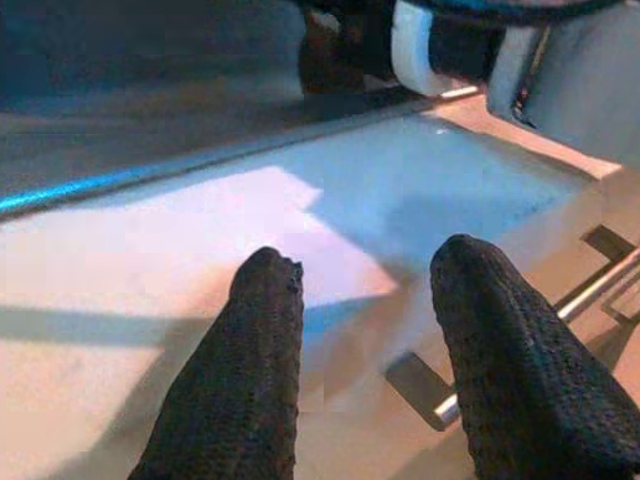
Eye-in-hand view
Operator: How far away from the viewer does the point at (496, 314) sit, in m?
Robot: 0.07
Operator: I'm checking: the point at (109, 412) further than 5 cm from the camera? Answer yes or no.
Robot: yes
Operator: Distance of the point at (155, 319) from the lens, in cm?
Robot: 10
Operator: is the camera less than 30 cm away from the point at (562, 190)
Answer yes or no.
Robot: yes
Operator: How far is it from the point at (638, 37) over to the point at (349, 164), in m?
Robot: 0.08
